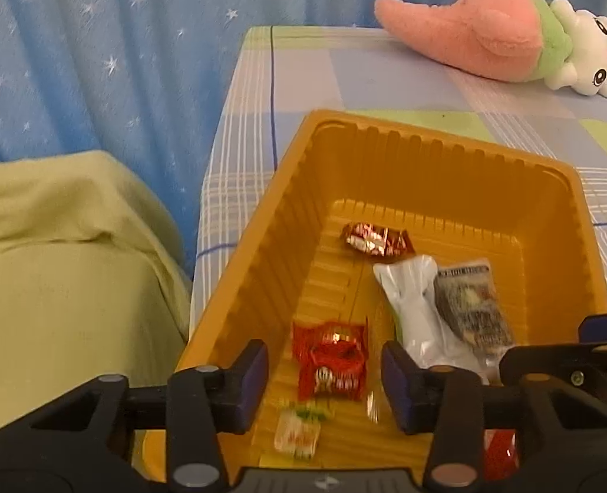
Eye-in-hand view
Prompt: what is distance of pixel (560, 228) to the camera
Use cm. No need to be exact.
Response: 27

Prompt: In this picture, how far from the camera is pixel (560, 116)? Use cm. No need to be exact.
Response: 46

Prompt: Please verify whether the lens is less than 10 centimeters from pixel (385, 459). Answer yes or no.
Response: no

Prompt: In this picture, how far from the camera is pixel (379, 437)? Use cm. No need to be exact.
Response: 23

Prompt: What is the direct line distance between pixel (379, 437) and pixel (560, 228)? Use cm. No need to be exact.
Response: 19

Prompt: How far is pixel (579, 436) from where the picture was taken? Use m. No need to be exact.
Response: 0.06

